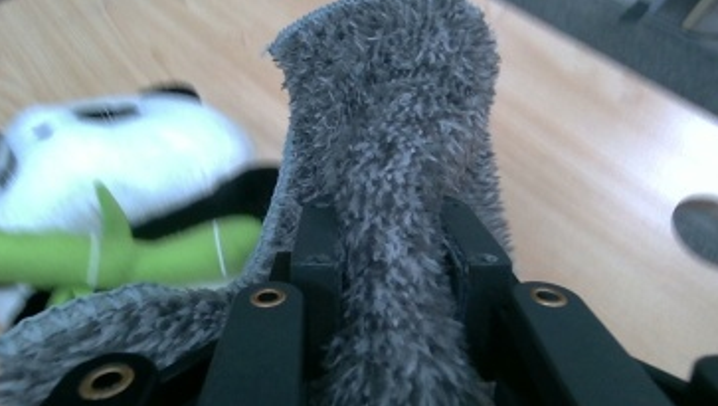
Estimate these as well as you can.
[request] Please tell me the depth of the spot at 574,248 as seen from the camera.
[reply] About 10.3 inches.
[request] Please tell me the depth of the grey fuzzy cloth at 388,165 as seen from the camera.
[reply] About 3.8 inches.
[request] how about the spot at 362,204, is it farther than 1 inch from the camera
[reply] Yes.
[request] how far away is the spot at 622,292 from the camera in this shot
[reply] About 9.8 inches.
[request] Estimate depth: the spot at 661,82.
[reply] About 46.8 inches.
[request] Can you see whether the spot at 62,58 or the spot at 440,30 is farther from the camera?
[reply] The spot at 62,58.
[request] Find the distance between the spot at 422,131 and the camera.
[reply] About 4.3 inches.
